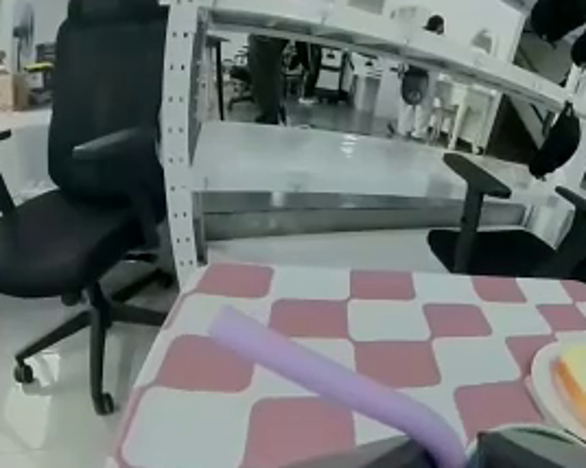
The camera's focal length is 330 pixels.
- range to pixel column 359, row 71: 495.5 centimetres
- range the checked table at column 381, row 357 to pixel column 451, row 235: 84.6 centimetres
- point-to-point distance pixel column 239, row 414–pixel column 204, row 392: 3.8 centimetres
